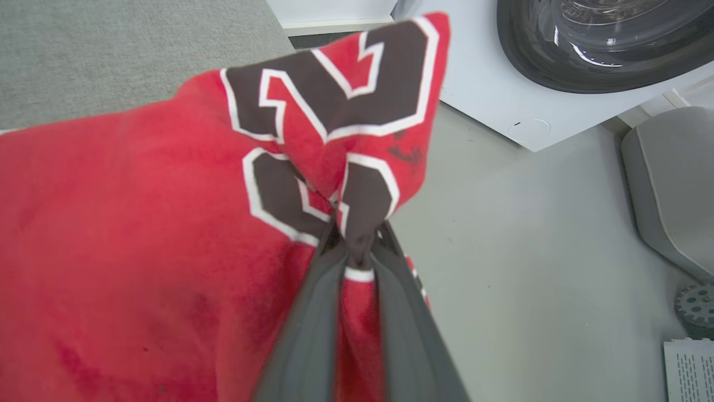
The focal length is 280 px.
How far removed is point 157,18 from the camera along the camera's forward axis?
177mm

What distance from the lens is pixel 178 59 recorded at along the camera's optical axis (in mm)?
172

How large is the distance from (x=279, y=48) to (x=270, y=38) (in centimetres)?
1.2

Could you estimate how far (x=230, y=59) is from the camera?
191 mm

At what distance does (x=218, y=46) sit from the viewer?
191mm

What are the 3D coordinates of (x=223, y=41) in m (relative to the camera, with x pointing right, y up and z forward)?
(-0.096, 0.114, 0.195)

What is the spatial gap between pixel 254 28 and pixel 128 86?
109 millimetres

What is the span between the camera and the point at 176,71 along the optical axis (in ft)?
0.552

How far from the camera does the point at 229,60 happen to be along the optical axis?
0.624 ft

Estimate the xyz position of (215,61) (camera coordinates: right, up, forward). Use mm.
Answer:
(-96, 93, 184)

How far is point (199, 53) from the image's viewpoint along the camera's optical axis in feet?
0.595

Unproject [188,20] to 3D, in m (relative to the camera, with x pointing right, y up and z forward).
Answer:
(-0.119, 0.125, 0.188)

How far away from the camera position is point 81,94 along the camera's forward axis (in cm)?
13.8

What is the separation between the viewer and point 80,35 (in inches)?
5.88
